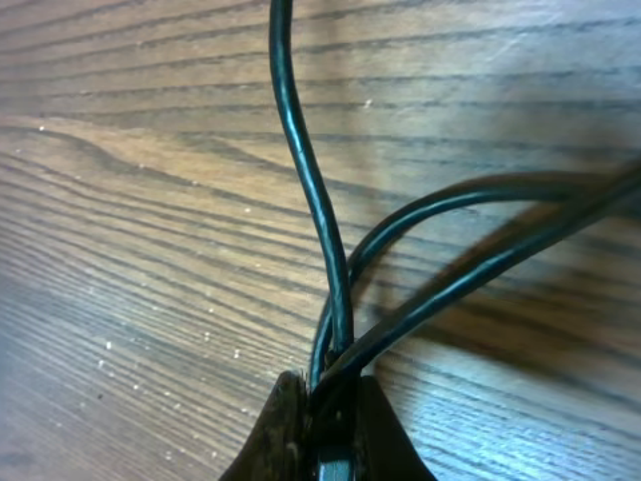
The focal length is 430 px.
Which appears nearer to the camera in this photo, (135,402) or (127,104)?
(127,104)

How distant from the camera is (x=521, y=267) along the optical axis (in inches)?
3.83

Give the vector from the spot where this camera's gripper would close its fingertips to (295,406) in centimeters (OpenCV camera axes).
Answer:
(-0.9, -0.6, -2.1)

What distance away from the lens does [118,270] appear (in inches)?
6.50

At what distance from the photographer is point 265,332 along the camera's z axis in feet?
0.45

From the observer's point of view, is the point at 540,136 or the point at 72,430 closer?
the point at 540,136

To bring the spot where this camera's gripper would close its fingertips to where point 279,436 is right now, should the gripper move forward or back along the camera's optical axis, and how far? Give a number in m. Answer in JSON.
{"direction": "back", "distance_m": 0.030}

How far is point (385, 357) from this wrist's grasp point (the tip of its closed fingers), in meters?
0.03

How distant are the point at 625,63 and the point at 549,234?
0.121 ft

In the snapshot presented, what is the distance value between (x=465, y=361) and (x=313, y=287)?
4.6cm

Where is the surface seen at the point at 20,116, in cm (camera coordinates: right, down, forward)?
(-12.0, -4.9, 17.8)

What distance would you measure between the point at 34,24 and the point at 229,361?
0.14m

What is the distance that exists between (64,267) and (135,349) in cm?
4.7

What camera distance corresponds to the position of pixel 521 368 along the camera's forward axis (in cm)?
10.1

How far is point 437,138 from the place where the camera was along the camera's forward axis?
10.2cm

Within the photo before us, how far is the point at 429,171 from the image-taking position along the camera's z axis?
10.4cm

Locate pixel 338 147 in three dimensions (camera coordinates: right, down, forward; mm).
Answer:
(5, -25, 115)

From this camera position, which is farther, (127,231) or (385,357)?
(127,231)

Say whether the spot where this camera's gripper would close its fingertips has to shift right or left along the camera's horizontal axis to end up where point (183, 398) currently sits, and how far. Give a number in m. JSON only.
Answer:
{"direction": "left", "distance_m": 0.055}

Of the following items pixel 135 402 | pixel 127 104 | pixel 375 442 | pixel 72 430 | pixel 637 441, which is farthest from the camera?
pixel 72 430

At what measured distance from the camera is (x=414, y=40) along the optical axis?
0.10 metres

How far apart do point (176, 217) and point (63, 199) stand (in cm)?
6.0

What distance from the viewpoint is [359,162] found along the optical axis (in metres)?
0.11

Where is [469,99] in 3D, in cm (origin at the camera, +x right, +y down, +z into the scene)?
(3.4, -3.2, 9.7)

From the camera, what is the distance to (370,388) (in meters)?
0.08

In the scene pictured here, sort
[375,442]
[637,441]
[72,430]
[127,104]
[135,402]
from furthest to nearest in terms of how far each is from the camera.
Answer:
[72,430] > [135,402] > [127,104] > [637,441] > [375,442]

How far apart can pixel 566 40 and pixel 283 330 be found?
0.10m
